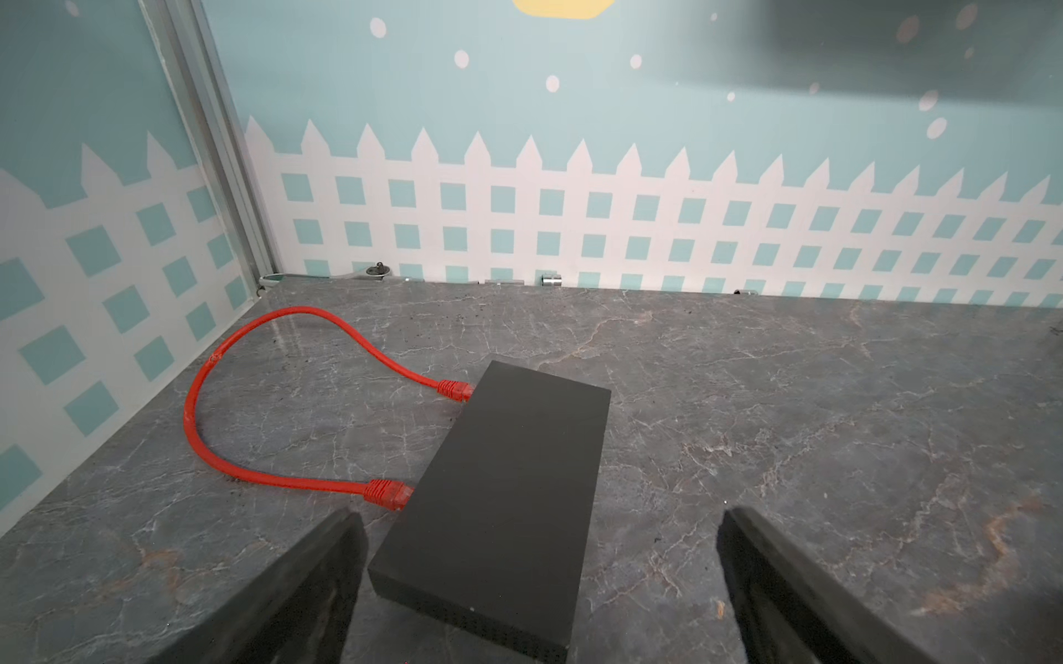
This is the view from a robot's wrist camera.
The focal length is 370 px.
Input: I'm curious how wide the black box is. Give it in millimetres. A rough figure will do.
Output: about 99 mm
Input: how big is the black box lengthwise
Give it in millimetres. A rough figure will do.
Output: about 160 mm
